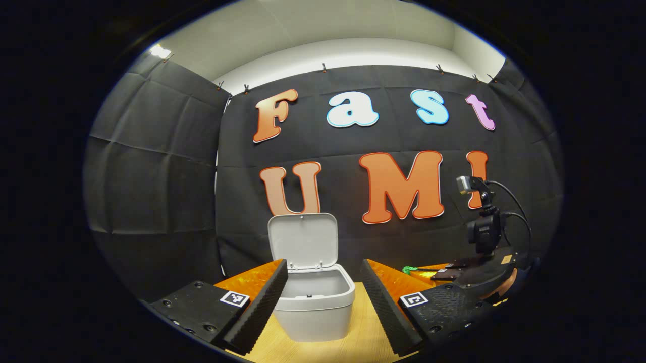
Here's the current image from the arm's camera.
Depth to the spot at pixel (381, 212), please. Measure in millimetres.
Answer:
Approximately 650 mm.
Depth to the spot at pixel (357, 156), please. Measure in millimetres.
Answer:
Approximately 687 mm.
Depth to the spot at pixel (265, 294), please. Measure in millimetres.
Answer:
Approximately 77 mm.
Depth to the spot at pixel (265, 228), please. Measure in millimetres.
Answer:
Approximately 786 mm.
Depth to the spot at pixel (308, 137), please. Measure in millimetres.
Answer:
Approximately 758 mm.
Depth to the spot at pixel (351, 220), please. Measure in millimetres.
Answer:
Approximately 685 mm.
